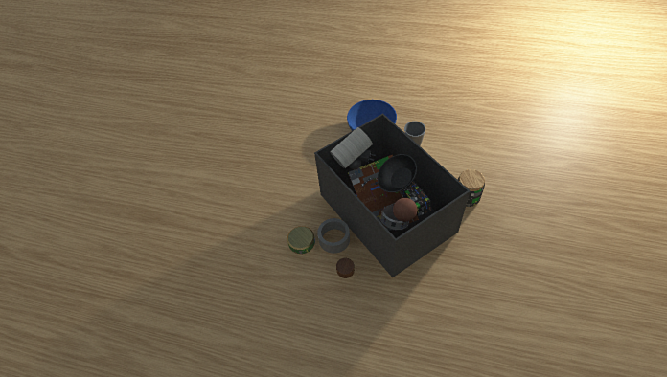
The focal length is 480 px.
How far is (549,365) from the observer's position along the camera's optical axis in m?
1.247

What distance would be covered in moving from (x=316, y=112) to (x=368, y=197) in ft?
1.646

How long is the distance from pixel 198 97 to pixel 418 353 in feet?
4.276

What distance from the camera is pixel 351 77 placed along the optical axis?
1945 mm

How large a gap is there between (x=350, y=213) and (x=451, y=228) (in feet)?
0.998

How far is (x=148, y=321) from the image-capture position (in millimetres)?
1384

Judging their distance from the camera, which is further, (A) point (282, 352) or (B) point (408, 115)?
(B) point (408, 115)

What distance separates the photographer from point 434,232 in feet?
4.489

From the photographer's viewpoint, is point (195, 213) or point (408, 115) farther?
point (408, 115)

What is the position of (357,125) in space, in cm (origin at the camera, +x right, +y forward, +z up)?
(9.0, 177.2, 23.1)

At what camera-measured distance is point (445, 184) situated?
4.603ft

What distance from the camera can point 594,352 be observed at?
4.133 ft

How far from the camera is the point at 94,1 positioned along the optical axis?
2418 millimetres

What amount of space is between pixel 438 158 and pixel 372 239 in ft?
1.480

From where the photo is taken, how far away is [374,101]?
176.2cm

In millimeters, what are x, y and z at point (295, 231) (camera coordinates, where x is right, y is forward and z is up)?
(-119, 1495, -134)

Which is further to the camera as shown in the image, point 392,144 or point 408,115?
point 408,115
